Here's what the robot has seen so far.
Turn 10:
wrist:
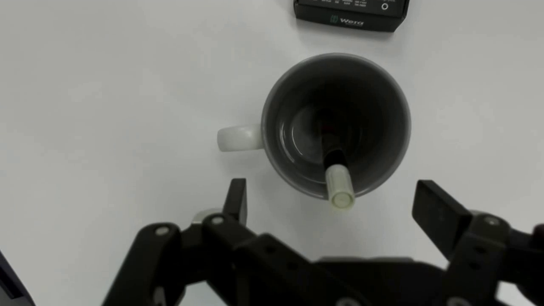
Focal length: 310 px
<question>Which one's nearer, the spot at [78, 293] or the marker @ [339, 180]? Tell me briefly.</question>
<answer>Should be the marker @ [339, 180].</answer>
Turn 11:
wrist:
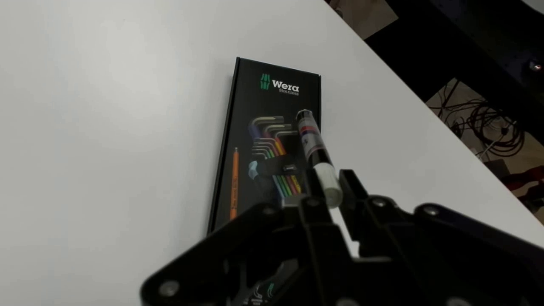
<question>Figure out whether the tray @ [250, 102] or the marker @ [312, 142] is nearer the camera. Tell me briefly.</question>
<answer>Closer: the marker</answer>
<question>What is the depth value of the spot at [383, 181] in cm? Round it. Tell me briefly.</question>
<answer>That's 35 cm.</answer>
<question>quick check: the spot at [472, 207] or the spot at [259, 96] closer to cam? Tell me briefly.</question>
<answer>It's the spot at [259, 96].</answer>
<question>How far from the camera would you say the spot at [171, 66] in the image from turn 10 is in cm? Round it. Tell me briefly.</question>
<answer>It's about 32 cm away.</answer>
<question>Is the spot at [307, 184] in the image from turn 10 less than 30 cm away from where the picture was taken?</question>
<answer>yes</answer>
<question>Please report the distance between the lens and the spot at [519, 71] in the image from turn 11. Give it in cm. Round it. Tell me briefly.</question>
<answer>It's roughly 43 cm from the lens.</answer>
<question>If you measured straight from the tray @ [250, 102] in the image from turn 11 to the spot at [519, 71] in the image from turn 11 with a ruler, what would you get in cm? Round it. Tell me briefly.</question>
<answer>I'd say 39 cm.</answer>
